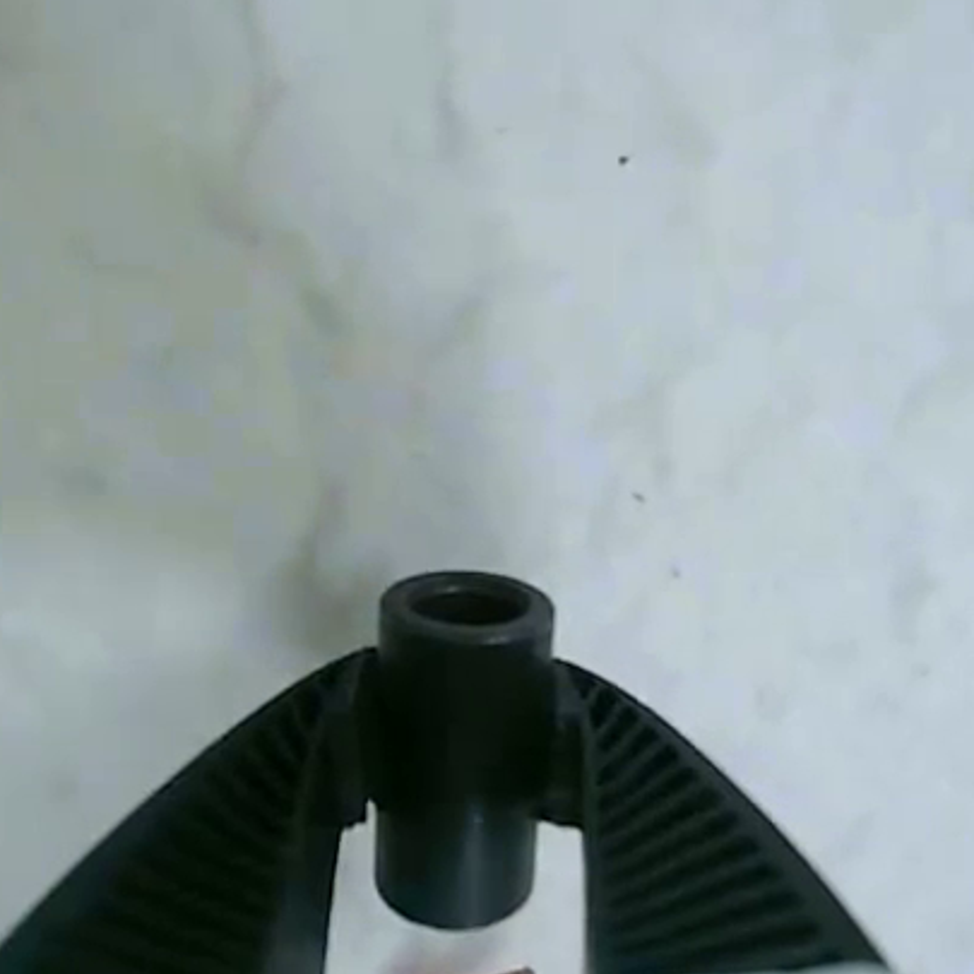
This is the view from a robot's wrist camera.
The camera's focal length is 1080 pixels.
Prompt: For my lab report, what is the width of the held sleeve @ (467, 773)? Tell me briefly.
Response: Somewhere near 0.019 m.

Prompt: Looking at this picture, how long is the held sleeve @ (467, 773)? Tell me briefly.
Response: 0.041 m.

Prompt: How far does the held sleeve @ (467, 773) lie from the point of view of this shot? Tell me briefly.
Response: It's 0.116 m away.

